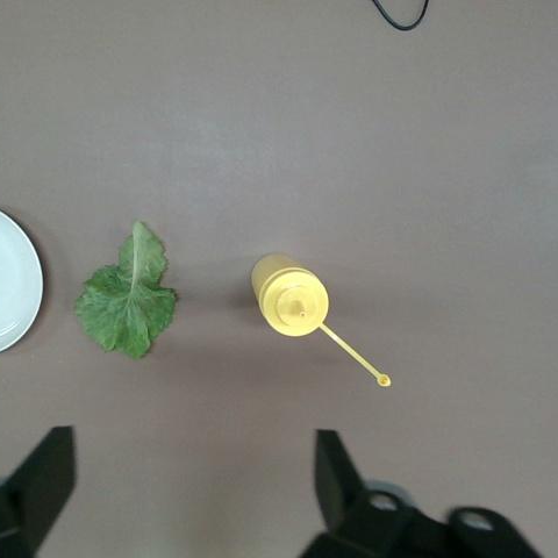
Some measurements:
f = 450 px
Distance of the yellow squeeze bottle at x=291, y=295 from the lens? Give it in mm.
408 mm.
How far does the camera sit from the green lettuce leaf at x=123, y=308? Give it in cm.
56.1 cm.
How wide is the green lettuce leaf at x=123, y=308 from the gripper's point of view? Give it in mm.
140 mm.
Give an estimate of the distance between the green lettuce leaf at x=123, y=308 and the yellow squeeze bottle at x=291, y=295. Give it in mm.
242 mm.
